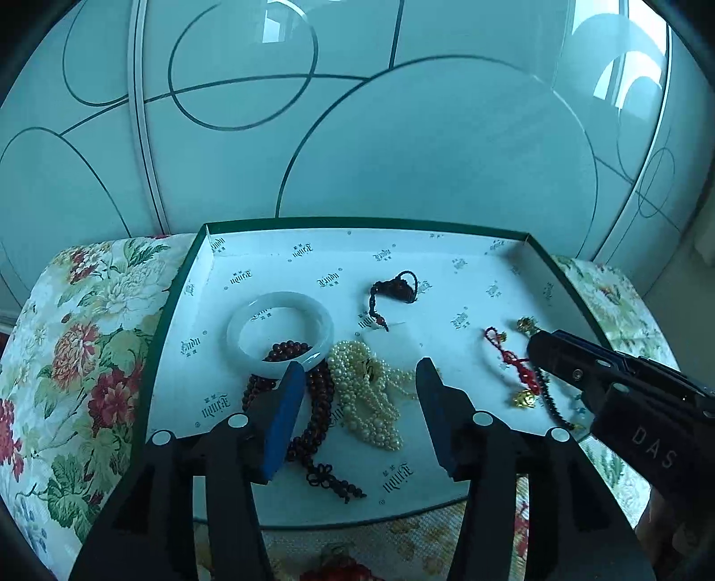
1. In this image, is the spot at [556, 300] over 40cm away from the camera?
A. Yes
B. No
B
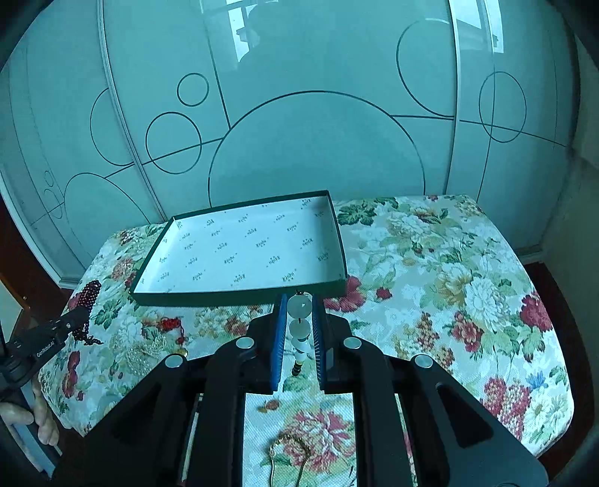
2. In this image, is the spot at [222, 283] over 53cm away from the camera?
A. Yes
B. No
B
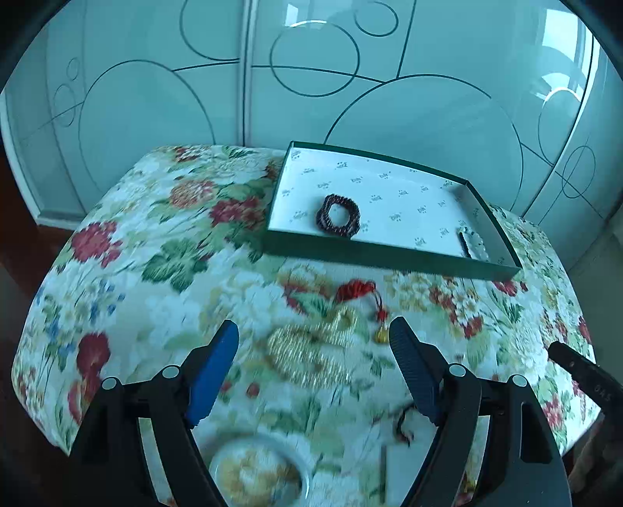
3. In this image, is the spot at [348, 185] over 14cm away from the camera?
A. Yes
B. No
A
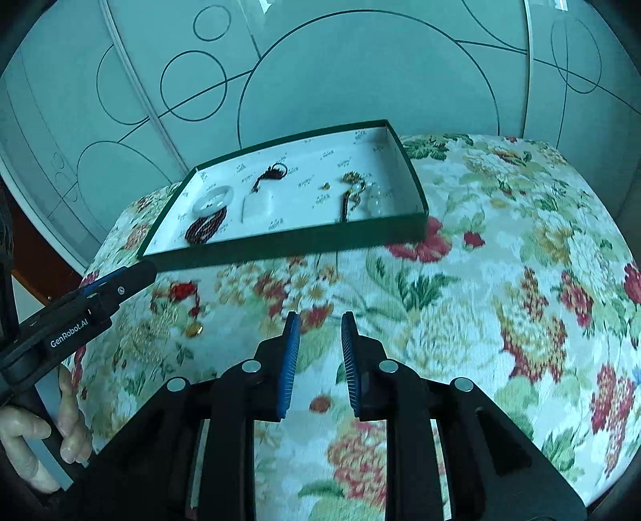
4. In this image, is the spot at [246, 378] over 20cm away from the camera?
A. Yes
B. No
B
